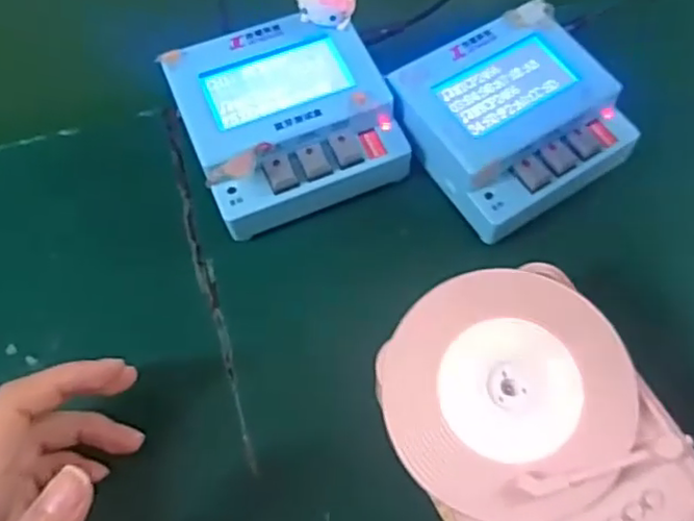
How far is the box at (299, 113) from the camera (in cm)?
34.7
